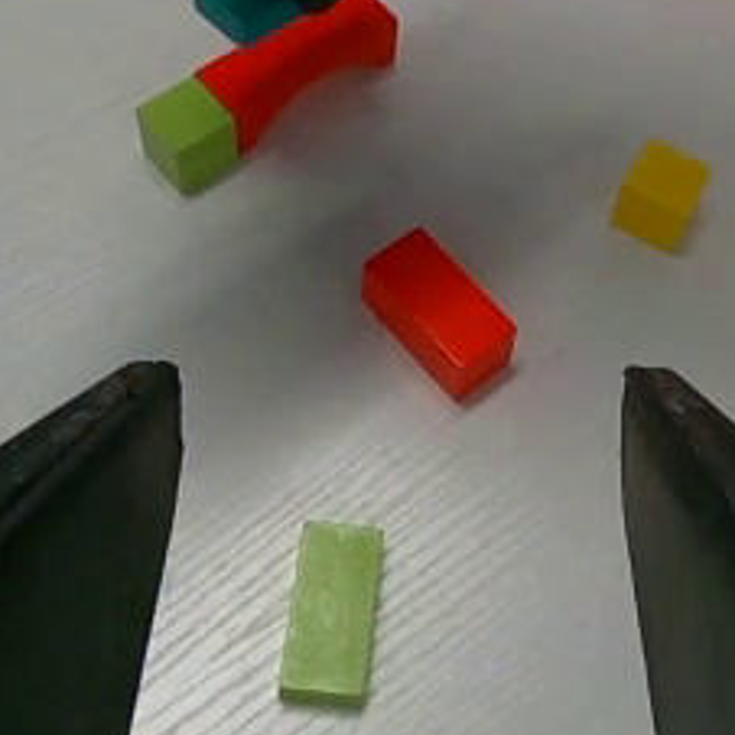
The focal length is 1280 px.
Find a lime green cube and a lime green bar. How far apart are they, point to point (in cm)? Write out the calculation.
Lime green cube: at (187, 131), depth ~ 44.0 cm
Lime green bar: at (339, 554), depth ~ 37.8 cm
Offset across the image ~ 14.3 cm
Depth offset = 44.0 - 37.8 = 6.2 cm
Straight-line distance = sqrt(offset across the image**2 + depth offset**2) = sqrt(14.3**2 + 6.2**2) = 15.6 cm
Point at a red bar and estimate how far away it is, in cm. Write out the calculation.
Pixel: (424, 300)
Edge pixels: (381, 254), (496, 373)
Apparent span = sqrt((496 - 381)**2 + (373 - 254)**2) = 165 px
Physical span ~ 5.4 cm
Depth = focal length * physical span / apparent span = 1280 * 5.4 / 165 = 41.9 cm
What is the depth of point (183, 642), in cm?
37.3
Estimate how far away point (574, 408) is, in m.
0.423
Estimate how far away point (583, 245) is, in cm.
45.7
